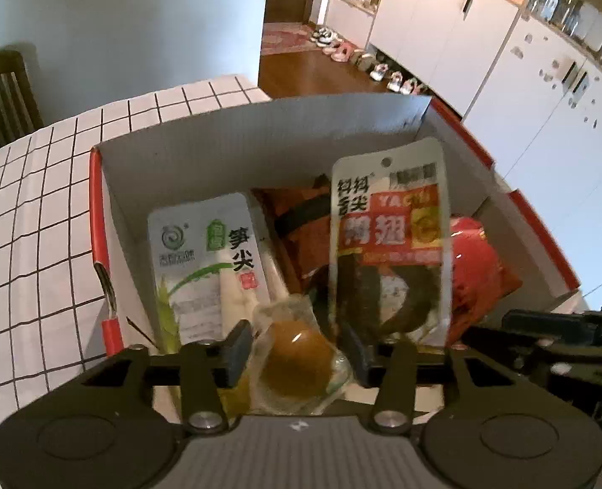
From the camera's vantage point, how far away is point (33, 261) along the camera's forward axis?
215 millimetres

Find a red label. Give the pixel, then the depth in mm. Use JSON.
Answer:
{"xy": [391, 232], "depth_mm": 190}

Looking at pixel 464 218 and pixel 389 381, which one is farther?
pixel 464 218

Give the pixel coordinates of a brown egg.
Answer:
(298, 358)

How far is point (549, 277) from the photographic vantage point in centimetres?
17.9

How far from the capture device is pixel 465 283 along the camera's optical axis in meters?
0.163

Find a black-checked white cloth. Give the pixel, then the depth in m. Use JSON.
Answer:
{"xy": [28, 224], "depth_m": 0.232}

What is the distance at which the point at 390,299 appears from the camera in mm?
179

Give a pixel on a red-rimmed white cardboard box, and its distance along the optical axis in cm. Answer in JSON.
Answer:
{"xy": [95, 207], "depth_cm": 13.8}

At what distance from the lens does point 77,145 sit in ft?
0.968

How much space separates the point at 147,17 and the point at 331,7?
2090 mm

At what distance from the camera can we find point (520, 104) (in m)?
1.201

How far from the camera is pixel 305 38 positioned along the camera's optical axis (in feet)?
7.252

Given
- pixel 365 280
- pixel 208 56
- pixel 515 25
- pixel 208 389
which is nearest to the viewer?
pixel 208 389

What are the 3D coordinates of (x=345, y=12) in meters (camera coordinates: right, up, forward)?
(0.365, 1.868, 2.026)

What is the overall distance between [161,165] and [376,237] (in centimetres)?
15.0

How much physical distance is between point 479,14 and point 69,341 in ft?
6.492

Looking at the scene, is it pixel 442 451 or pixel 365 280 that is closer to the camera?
pixel 442 451

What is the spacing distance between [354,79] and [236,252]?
213.2cm

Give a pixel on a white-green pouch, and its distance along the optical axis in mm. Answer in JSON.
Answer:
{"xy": [209, 261], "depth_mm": 210}

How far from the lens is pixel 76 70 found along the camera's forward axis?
2.282 feet

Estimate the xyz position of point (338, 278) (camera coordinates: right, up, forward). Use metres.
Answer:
(0.024, -0.021, 0.201)
